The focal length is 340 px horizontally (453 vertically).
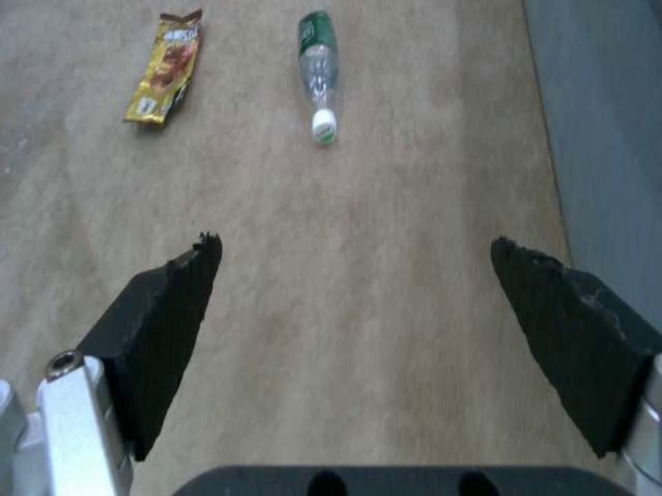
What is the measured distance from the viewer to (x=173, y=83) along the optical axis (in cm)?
50.2

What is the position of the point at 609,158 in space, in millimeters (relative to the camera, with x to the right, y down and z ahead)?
(268, -66, 324)

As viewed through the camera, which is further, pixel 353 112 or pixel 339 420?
pixel 353 112

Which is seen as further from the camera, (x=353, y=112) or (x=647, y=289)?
(x=353, y=112)

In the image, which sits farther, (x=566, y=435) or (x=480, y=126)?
(x=480, y=126)

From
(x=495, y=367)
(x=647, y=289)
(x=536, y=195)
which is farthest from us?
(x=536, y=195)

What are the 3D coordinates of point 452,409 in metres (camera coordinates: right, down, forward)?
(0.113, 0.114, 0.318)

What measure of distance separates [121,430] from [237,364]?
0.276 m

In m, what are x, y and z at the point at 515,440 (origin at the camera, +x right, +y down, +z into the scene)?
(0.168, 0.132, 0.307)

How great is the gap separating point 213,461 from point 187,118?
0.354 meters

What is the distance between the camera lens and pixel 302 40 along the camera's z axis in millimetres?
469

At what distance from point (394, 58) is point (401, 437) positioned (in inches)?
16.87

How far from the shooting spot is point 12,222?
411mm

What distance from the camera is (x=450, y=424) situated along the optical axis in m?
0.313

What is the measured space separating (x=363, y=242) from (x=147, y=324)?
328 millimetres

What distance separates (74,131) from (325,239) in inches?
15.29

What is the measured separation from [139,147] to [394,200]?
1.152 feet

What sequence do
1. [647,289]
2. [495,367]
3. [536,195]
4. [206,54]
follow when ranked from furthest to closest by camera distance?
[206,54] > [536,195] > [495,367] > [647,289]

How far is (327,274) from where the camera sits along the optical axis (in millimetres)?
379

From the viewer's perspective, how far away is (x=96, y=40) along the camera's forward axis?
0.565 metres

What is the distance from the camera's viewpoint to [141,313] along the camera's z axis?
0.079 meters

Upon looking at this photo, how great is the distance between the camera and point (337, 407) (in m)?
0.320

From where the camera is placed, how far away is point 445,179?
0.434 meters
